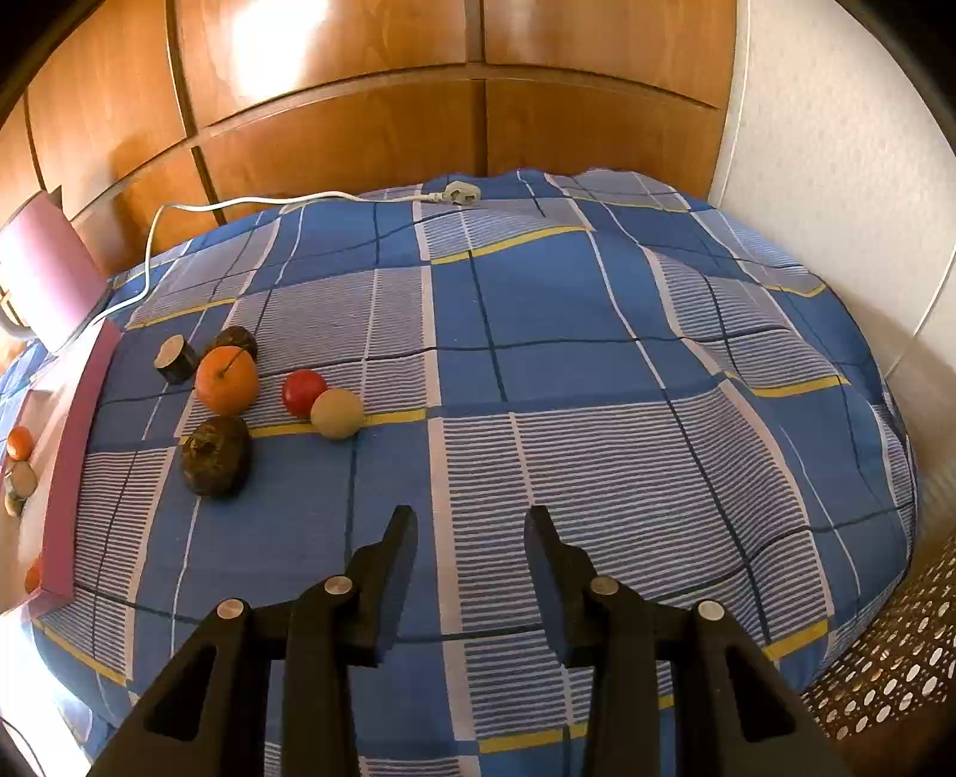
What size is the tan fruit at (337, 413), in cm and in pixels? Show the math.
Actual size ≈ 2.5 cm
Edges: (337, 388), (337, 440)
Size in the image = 440 - 388 = 52 px
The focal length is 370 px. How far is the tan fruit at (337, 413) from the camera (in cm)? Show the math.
Depth = focal length * actual size / size in the image = 370 * 2.5 / 52 = 17.8 cm
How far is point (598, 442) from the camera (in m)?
0.173
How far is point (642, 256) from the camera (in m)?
0.233
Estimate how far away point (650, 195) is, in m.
0.380
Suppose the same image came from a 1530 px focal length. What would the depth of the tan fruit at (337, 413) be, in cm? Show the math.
Depth = focal length * actual size / size in the image = 1530 * 2.5 / 52 = 73.6 cm
